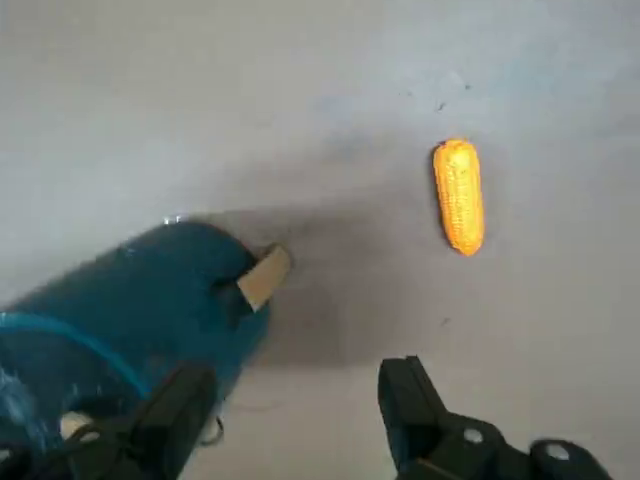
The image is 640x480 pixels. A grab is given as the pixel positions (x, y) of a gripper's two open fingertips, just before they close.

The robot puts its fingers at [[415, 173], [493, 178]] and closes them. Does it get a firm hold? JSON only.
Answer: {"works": true}

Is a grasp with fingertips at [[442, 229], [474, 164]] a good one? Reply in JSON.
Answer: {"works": false, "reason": "too_narrow"}

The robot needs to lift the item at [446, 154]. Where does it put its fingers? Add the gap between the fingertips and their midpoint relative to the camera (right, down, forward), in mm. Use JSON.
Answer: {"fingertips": [[429, 203], [486, 191]], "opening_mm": 64, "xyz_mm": [155, -54, 444]}

